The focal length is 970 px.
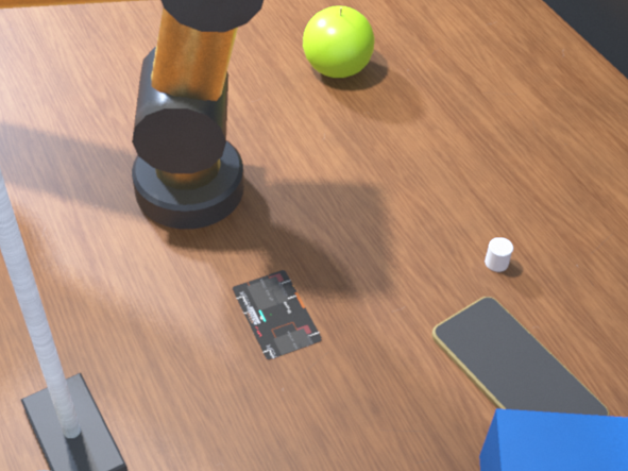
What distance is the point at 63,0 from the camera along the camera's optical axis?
79.9 centimetres

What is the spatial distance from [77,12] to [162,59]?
38.4cm

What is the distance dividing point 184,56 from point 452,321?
32.9 cm

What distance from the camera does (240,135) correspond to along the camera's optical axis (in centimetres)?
102.1

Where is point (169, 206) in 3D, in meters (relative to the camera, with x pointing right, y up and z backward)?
(-0.137, 0.027, -0.910)

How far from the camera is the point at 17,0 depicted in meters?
0.81

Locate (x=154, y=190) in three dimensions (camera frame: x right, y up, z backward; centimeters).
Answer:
(-15.3, 4.3, -92.0)

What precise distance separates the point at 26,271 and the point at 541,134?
61.5 cm

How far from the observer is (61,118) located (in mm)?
1029

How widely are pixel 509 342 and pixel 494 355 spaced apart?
0.02 m

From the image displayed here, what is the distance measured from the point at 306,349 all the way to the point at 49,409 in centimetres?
22.5

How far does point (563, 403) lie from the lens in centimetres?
81.9

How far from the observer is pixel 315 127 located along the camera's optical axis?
103.2cm

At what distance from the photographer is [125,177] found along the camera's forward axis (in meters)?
0.98

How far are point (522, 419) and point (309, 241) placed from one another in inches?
11.34

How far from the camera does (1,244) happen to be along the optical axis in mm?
583

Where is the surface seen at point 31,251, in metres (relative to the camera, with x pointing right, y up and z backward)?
(-0.270, -0.015, -0.912)

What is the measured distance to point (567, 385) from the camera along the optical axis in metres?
0.83
